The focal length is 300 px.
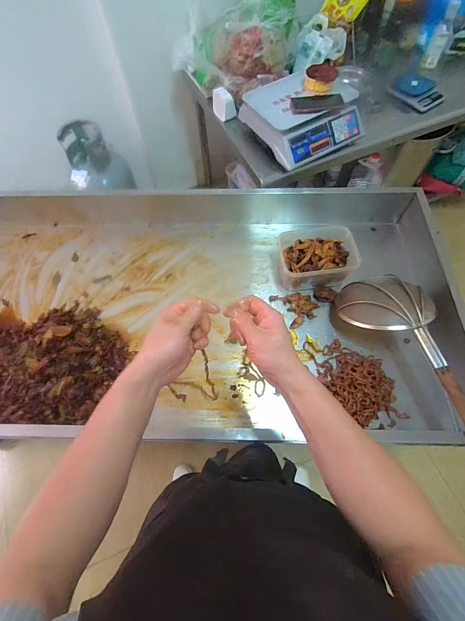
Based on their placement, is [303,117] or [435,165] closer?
[303,117]

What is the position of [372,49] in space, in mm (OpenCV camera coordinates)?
(502, -933, 1086)

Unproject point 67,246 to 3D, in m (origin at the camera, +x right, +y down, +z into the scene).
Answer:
(-0.571, -0.221, 1.050)

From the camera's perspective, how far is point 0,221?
3.358 feet

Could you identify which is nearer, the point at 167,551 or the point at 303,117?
the point at 167,551

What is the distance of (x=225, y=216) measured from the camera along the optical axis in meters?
1.10

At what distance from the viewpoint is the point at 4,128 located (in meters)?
1.29

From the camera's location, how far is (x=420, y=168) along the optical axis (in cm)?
140.5

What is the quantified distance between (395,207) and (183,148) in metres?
0.99

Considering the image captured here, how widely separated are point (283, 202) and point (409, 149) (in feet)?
2.33

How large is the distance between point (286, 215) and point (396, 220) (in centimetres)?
37.4

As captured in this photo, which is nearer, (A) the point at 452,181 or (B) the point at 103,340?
(B) the point at 103,340

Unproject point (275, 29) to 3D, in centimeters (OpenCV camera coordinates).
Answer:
(13.5, -88.3, 95.3)

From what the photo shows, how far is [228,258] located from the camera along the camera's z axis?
1.03 m

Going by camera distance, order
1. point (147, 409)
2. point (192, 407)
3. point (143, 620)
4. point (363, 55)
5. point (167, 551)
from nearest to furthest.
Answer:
1. point (143, 620)
2. point (167, 551)
3. point (147, 409)
4. point (192, 407)
5. point (363, 55)

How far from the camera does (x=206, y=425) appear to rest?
79.7 centimetres

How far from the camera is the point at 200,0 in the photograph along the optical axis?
0.98m

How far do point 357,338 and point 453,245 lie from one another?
3.924 ft

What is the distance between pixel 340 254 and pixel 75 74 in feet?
4.71

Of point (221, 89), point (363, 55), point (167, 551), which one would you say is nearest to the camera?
point (167, 551)

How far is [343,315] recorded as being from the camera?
2.724 ft

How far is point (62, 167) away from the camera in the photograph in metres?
1.52

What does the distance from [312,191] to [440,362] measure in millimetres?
695
